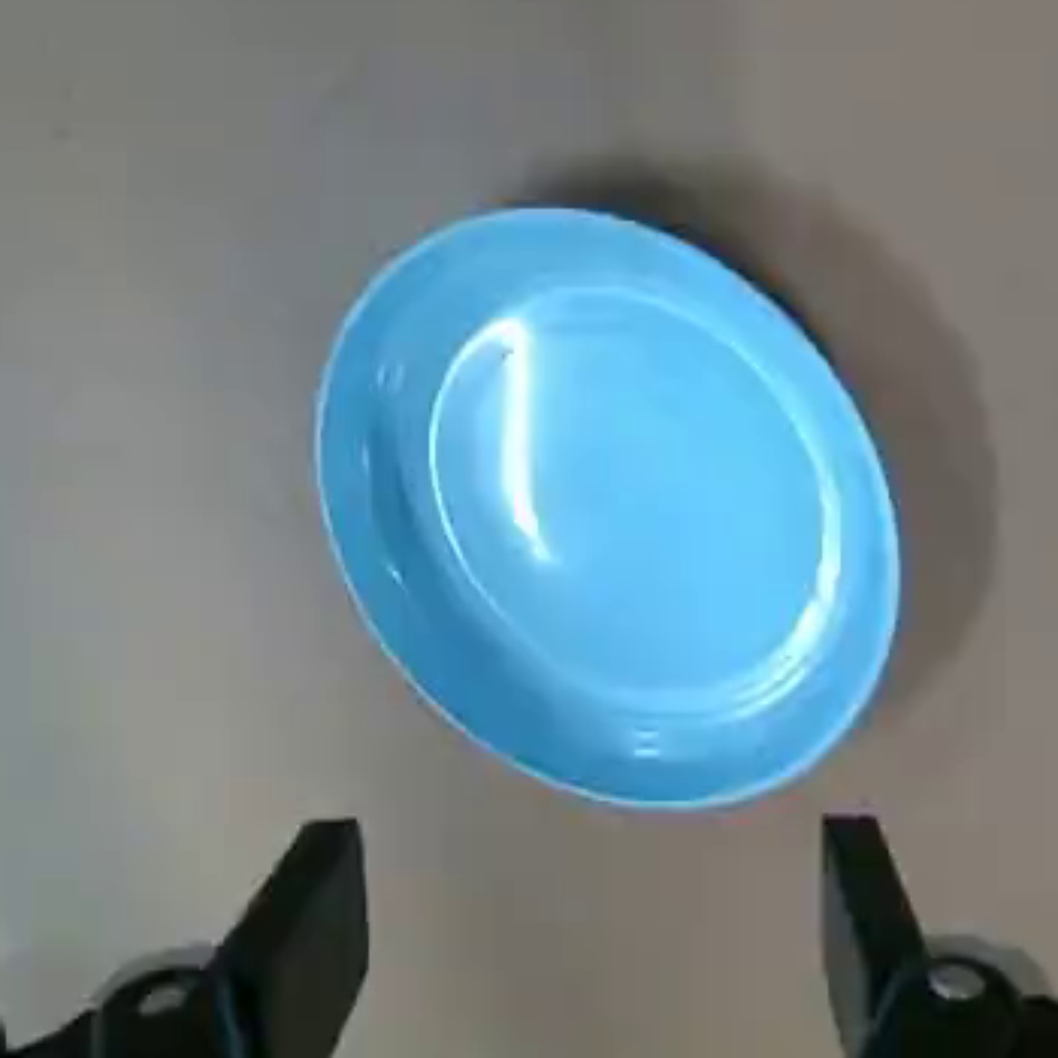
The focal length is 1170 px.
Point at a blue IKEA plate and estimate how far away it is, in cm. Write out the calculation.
Position in the image: (609, 512)
Opposite edges: (406, 251), (809, 765)
Apparent size = sqrt((809 - 406)^2 + (765 - 251)^2) = 653 px
Actual size: about 19.7 cm
Distance = focal length * actual size / apparent size = 1170 * 19.7 / 653 = 35.3 cm
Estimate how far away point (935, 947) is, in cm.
11.3
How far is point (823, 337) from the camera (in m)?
0.33
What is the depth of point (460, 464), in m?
0.39
